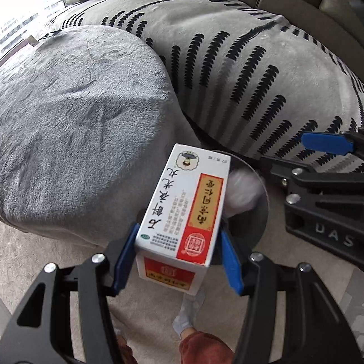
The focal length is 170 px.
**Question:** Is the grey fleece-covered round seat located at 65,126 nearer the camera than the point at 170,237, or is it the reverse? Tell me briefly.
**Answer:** The point at 170,237.

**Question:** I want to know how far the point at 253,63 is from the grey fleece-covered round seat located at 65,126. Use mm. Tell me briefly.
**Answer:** About 377 millimeters.

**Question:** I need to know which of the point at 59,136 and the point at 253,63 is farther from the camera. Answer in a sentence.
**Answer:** I think the point at 253,63.

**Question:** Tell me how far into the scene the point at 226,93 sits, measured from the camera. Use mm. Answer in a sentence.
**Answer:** I'd say 385 millimeters.

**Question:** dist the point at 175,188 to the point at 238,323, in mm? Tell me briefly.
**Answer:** Just about 644 millimeters.

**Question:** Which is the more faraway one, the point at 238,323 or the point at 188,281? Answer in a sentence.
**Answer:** The point at 238,323, it's more distant.

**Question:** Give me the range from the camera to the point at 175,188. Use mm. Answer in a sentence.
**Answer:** I'd estimate 118 millimeters.

